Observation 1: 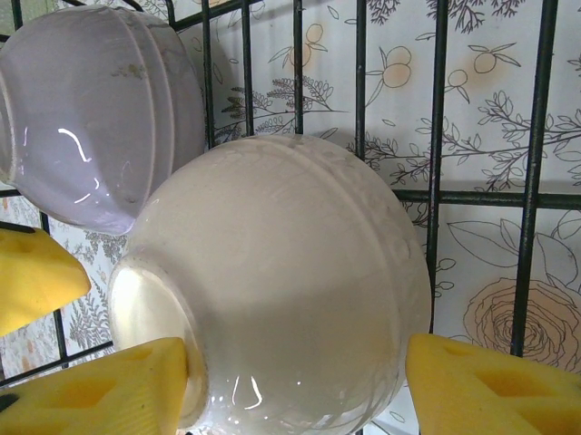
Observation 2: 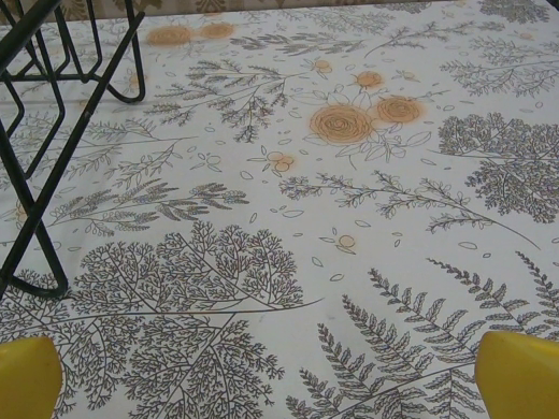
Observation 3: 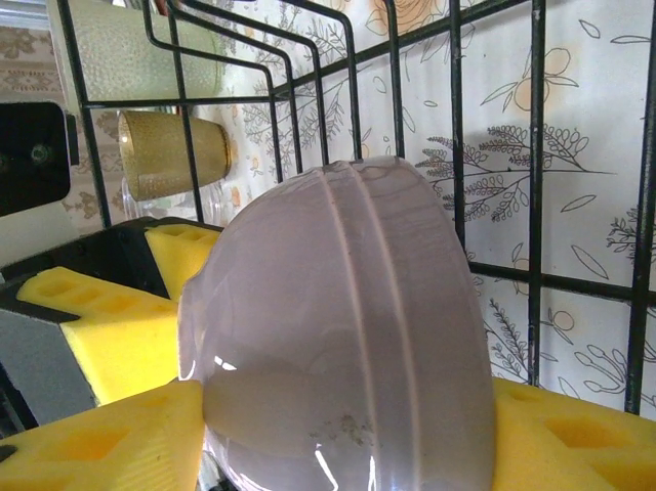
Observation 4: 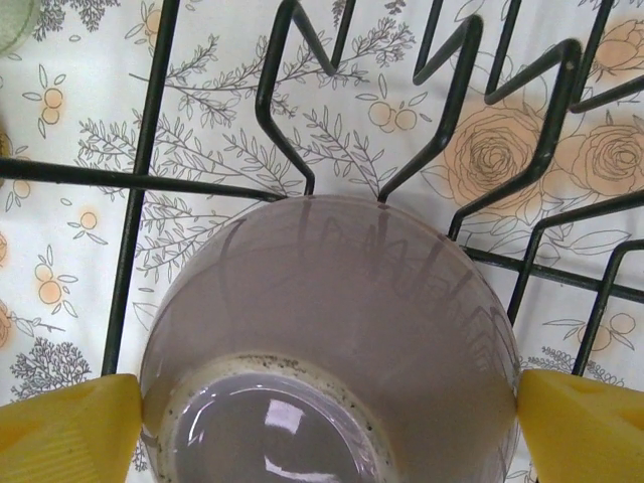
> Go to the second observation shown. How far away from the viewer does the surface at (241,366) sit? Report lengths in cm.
17.2
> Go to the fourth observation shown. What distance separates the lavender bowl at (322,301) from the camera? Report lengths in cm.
7.8
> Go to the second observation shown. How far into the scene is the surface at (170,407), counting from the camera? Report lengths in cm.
16.2
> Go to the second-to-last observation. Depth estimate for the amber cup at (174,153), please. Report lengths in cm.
31.3
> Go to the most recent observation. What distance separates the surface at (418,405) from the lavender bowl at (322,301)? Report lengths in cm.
2.6
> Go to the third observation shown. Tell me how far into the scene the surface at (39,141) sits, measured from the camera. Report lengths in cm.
15.8
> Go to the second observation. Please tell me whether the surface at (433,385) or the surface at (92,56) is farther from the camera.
surface at (92,56)
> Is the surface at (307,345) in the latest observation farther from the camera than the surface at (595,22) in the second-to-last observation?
no
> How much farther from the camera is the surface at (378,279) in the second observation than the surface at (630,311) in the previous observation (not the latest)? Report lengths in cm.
8.0
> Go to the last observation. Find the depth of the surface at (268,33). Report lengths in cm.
16.1
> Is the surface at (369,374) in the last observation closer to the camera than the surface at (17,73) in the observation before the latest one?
yes
